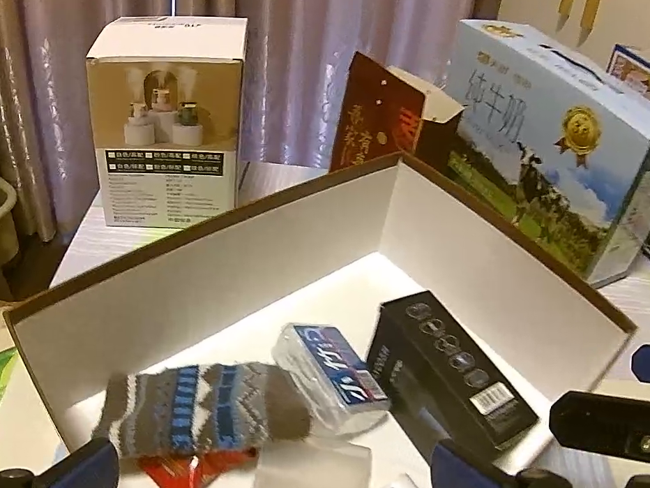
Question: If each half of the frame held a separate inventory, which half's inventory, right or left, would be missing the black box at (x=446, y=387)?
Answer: Left

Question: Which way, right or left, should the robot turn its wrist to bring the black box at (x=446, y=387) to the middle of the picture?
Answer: Right

